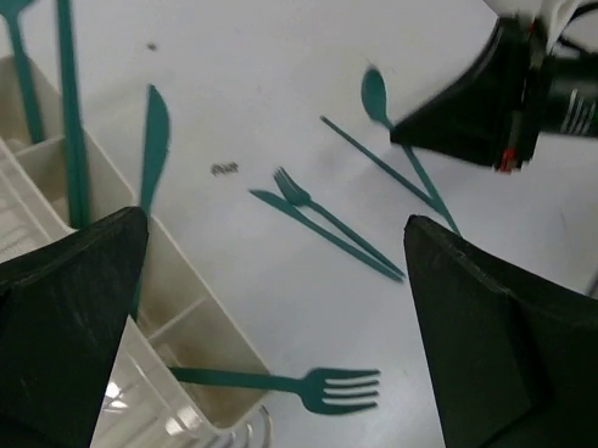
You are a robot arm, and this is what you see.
Which border of the frame, right or left, lies nearest the slim teal-green plastic utensil at (77, 166)?
Options: left | right
Answer: left
The gripper is over the fork at (290, 190) and must go to the slim teal-green plastic utensil at (77, 166). Which way across the image should it move, right or left?
Options: left | right
Answer: left
